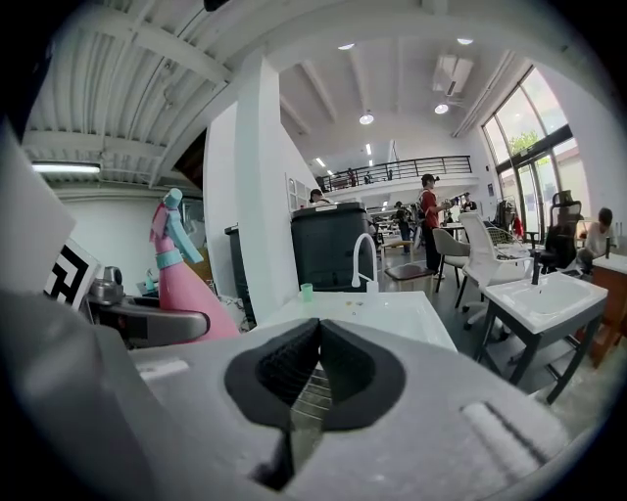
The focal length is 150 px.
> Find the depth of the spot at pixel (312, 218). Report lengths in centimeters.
95.7 centimeters.
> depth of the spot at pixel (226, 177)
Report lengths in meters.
1.475 meters.
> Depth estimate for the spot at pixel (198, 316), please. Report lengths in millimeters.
114 millimeters.
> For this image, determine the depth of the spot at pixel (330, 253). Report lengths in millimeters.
959 millimeters.
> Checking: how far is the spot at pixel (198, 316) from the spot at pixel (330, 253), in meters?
0.872 meters.
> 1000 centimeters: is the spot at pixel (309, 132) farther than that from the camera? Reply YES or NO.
NO.
